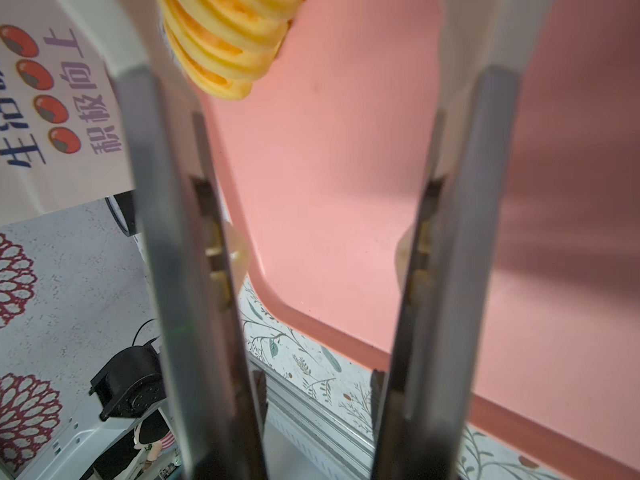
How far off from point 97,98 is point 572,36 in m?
0.246

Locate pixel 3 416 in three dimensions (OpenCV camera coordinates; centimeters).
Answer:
(-63.0, 32.7, 53.7)

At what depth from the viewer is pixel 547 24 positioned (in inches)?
2.86

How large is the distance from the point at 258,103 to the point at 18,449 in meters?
0.858

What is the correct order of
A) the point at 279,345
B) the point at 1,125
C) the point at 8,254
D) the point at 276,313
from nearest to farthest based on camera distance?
1. the point at 1,125
2. the point at 276,313
3. the point at 279,345
4. the point at 8,254

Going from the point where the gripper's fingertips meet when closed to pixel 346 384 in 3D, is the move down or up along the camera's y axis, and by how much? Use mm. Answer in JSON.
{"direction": "down", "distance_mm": 64}

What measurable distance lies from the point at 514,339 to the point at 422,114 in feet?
0.310

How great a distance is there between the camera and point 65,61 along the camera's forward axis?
16.4 centimetres

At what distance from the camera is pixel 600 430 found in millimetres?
105

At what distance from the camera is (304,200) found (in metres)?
0.167

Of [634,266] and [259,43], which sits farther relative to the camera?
[259,43]

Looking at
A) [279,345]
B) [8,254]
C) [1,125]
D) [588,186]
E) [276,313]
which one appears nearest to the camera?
[588,186]

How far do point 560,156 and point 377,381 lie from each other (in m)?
0.086

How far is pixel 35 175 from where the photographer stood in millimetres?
161

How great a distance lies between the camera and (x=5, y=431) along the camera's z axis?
54.4 cm

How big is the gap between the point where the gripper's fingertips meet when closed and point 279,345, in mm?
207

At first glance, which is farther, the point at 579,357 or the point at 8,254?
the point at 8,254

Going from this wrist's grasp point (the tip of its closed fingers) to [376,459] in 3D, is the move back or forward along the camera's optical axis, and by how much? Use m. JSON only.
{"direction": "back", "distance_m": 0.036}

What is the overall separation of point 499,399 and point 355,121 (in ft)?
0.461

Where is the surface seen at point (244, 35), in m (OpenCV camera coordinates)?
(-0.028, -0.072, 0.098)

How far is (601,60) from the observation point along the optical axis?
0.226ft

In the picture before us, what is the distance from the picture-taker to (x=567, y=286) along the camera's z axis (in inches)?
3.68

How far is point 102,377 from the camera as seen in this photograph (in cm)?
38.9

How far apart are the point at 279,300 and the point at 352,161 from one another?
14.7cm

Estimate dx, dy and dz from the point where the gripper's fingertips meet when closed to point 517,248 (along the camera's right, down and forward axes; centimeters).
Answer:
(7.4, -4.5, 0.4)

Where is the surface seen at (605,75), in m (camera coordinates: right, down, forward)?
(0.075, -0.041, 0.069)

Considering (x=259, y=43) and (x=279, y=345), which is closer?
(x=259, y=43)
